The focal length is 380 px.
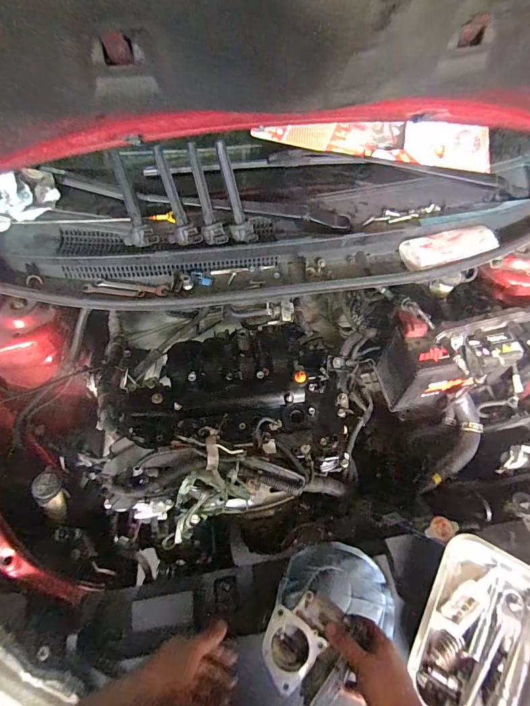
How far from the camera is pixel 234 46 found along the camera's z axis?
1.815 feet

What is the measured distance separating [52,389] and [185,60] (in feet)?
2.266

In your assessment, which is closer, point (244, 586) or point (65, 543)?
point (244, 586)

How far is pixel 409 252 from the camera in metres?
0.767

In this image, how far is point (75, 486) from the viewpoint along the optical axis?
2.501ft

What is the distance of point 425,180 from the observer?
31.55 inches

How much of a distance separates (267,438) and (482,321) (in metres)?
0.493

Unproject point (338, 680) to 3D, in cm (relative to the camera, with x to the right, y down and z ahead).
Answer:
(9.2, 41.4, 47.7)

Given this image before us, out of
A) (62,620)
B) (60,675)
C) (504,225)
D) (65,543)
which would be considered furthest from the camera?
(504,225)

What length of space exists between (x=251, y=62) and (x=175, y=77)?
124 millimetres

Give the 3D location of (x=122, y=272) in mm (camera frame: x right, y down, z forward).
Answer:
(-289, -163, 767)

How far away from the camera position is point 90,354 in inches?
35.91

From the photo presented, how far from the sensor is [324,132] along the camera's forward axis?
2.511 ft

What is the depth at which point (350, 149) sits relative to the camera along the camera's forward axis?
0.783 meters

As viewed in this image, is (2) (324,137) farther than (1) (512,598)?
Yes

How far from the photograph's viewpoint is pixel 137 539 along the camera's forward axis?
0.824 meters

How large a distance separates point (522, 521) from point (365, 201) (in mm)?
703

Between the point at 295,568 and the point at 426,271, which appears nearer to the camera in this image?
the point at 295,568

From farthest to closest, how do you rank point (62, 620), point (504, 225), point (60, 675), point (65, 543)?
point (504, 225)
point (65, 543)
point (62, 620)
point (60, 675)

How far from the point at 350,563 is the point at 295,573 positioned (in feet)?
0.317

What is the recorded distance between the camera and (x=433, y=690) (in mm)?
563

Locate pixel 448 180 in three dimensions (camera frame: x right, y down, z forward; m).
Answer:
(0.389, -0.366, 0.799)

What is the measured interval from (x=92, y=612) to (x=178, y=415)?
348mm
